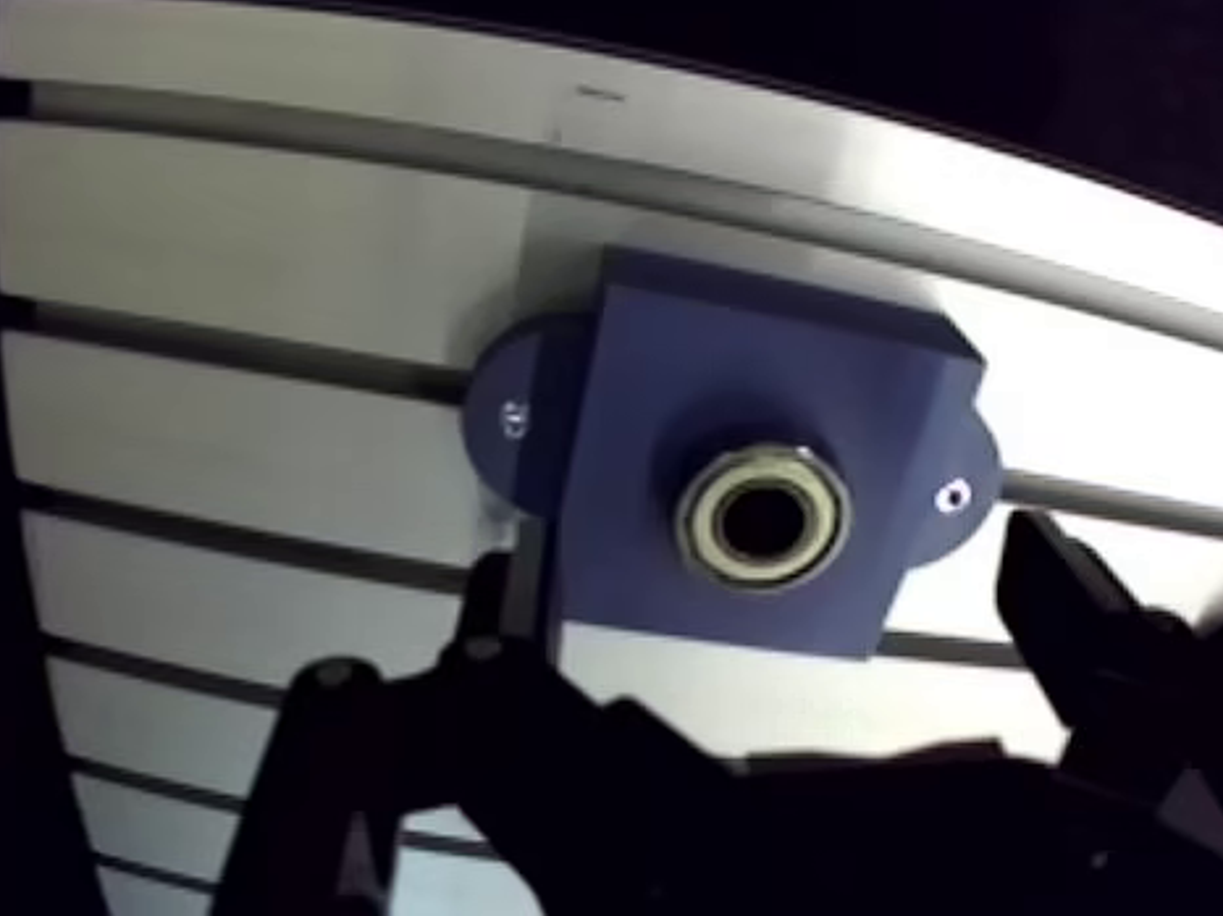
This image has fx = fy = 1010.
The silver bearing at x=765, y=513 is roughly 3.4 centimetres across.
